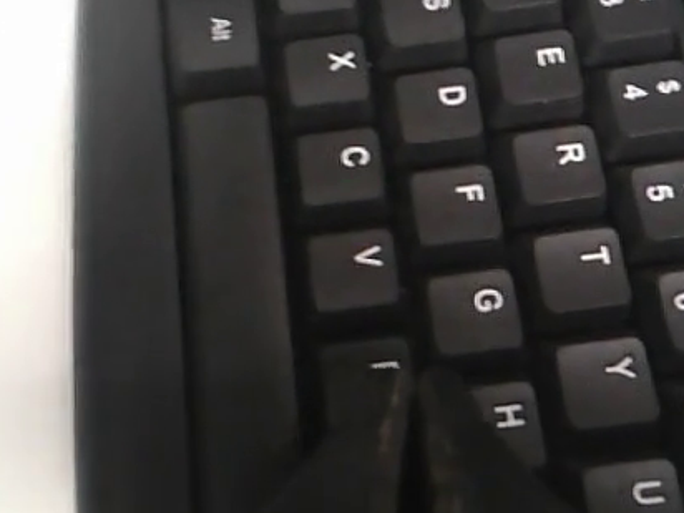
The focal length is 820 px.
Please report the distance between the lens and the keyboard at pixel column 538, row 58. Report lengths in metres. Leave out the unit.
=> 0.147
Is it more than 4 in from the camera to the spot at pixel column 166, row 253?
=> Yes.
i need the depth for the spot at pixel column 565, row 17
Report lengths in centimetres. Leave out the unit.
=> 15.2
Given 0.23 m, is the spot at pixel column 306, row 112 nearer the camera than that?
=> Yes.
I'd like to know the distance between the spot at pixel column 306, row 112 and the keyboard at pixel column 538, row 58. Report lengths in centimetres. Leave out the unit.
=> 4.3
